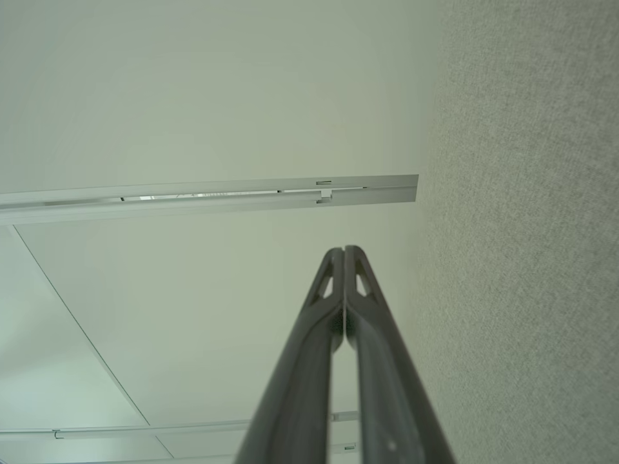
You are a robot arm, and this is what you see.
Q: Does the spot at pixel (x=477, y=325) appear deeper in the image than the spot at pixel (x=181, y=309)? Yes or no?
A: No
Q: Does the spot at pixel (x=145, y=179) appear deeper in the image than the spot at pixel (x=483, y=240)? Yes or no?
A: Yes
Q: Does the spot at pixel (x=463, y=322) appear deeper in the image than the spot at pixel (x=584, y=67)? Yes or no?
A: Yes
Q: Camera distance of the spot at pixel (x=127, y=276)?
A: About 87.9 centimeters
